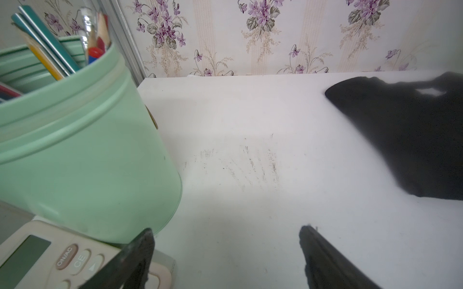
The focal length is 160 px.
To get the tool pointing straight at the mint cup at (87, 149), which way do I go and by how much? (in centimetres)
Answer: left: 8, up: 4
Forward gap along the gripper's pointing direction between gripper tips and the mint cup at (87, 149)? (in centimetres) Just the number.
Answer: 2
